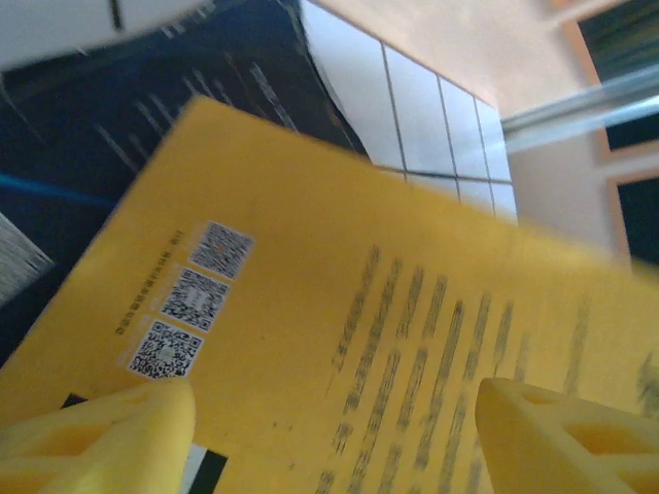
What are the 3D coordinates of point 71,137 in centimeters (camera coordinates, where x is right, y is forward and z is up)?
(-7.3, 11.6, 3.2)

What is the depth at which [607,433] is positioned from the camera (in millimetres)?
70

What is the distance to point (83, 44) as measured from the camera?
13.1cm

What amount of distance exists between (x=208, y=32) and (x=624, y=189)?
0.553m

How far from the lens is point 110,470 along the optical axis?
0.201 feet

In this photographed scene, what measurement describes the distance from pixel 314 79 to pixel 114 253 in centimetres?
14.2

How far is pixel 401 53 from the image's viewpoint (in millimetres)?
325

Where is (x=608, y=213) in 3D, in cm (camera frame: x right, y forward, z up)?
(36.6, 52.6, 4.7)

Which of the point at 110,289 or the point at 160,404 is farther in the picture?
the point at 110,289

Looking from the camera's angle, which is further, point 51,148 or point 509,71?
point 509,71

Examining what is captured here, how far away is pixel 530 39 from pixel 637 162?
280 millimetres

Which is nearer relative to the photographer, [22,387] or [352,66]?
[22,387]

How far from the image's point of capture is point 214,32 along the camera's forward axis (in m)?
0.166

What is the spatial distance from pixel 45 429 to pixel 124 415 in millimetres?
12

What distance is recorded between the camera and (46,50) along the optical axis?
12.2 centimetres

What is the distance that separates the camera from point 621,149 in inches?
20.24

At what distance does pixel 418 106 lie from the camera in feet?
1.089
